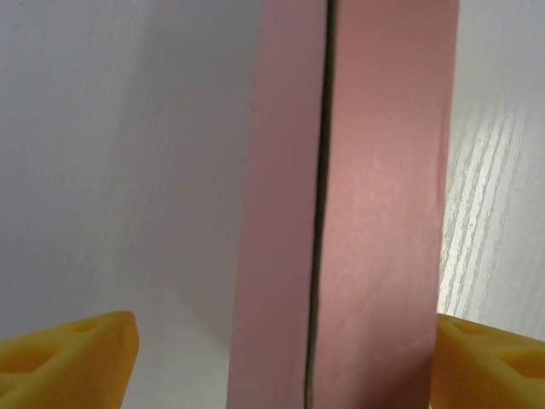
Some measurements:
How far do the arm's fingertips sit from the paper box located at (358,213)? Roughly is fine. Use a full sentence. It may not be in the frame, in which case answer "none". Measured at the fingertips, my distance to the paper box located at (358,213) is 43 mm.
